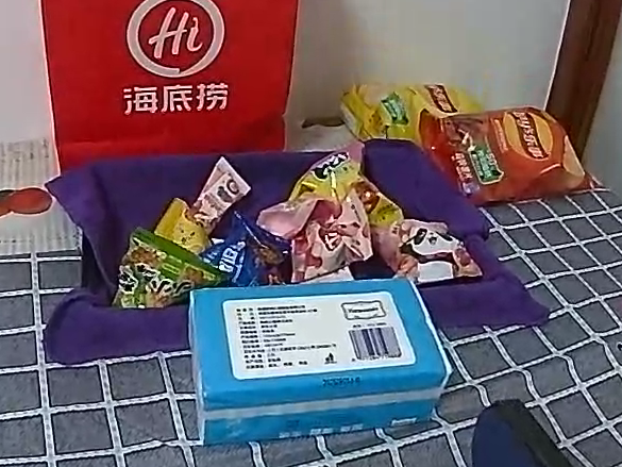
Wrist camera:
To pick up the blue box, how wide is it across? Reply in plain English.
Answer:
Width-wise, the blue box comes in at 97 mm.
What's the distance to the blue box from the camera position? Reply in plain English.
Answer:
The distance from the camera to the blue box is 388 mm.
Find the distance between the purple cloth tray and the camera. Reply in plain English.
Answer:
Seen from the camera, the purple cloth tray lies at a depth of 581 mm.
